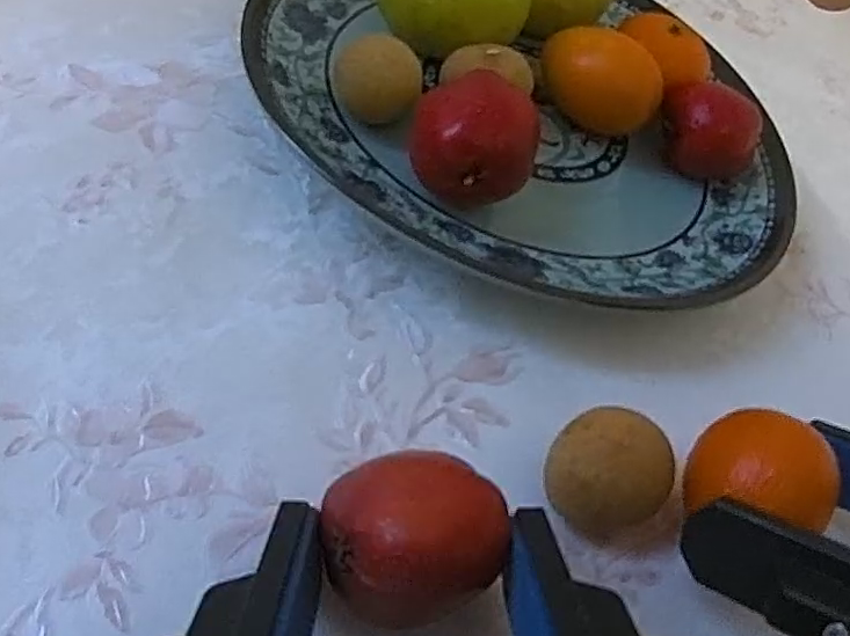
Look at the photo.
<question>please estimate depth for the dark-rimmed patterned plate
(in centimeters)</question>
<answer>About 18.5cm</answer>
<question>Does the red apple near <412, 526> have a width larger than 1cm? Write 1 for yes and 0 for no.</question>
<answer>1</answer>
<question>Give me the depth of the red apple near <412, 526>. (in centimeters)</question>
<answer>About 10.3cm</answer>
